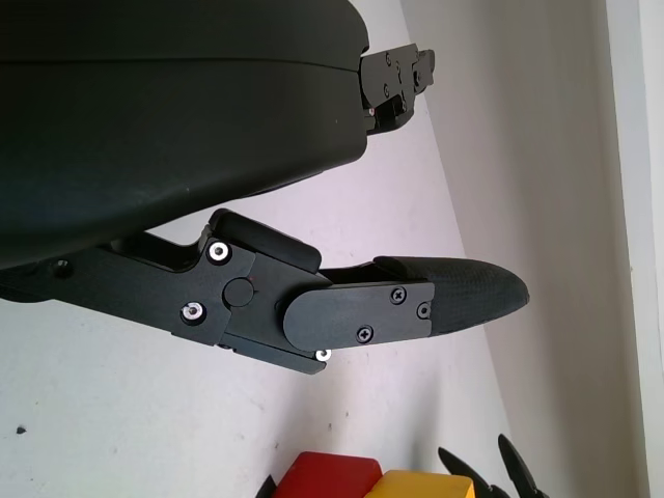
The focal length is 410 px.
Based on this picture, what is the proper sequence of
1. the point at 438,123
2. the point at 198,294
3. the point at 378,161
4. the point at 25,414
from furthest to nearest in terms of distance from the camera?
1. the point at 438,123
2. the point at 378,161
3. the point at 25,414
4. the point at 198,294

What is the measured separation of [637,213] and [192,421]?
0.475m

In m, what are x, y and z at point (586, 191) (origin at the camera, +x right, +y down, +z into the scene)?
(0.283, -0.059, 0.447)

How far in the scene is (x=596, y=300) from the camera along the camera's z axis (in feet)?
1.622

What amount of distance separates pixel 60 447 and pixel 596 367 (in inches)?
23.88

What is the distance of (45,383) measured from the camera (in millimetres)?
122

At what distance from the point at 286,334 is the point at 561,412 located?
0.659m

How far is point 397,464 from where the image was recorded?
314 millimetres

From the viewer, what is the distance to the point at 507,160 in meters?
0.471

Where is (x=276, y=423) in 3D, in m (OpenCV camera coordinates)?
(-0.028, 0.091, 0.207)

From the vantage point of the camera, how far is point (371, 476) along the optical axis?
20.3 cm

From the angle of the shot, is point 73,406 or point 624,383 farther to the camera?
point 624,383

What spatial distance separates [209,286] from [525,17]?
0.460 meters

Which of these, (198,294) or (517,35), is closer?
(198,294)

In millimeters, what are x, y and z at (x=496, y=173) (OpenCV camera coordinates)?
(197, -85, 484)

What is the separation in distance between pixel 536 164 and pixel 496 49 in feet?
0.439

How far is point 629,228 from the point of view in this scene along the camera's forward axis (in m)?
0.438

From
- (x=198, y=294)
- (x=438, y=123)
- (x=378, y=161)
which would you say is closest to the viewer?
(x=198, y=294)

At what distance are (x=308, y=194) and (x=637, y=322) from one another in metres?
0.451

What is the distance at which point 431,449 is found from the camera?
1.213ft

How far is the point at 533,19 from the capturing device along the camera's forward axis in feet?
1.322

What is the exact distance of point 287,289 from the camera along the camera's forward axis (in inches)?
3.31
